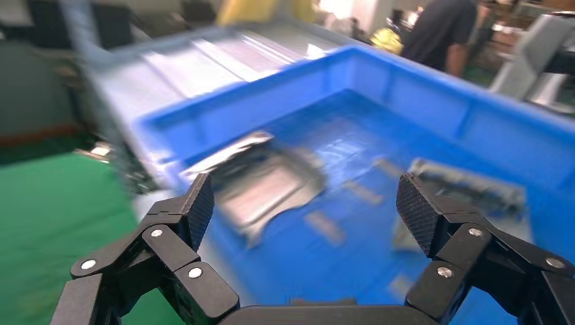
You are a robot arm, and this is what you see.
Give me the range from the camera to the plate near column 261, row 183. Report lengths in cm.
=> about 32.1 cm
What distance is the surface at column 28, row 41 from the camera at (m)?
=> about 1.689 m
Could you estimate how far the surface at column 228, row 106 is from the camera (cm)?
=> about 36.7 cm
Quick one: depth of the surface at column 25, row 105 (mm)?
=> about 1876 mm
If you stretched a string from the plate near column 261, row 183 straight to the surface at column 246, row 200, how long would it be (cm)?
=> about 2.8 cm
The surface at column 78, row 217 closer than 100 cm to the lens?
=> yes
